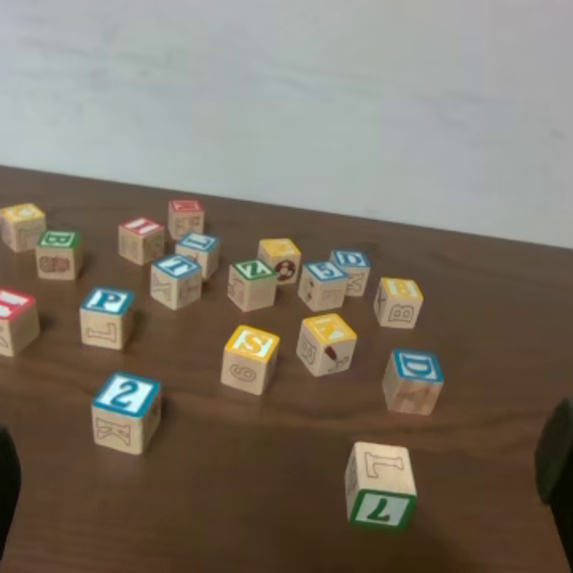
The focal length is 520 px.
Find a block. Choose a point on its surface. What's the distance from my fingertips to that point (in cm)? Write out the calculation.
Where the fingertips would meet: at (272, 474), depth ≈ 9.5 cm
Block: at (128, 400), depth ≈ 28.3 cm
Forward = object depth - fingertip depth = 28.3 - 9.5 = 18.8 cm
Right of the fingertips ≈ -8.0 cm
Down from the fingertips ≈ 2.9 cm
Straight-line distance = √(forward² + right² + down²) = √(18.8² + (-8.0)² + 2.9²) = 20.6 cm
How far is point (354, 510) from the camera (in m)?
0.268
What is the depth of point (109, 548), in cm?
24.5
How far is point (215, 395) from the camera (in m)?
0.339
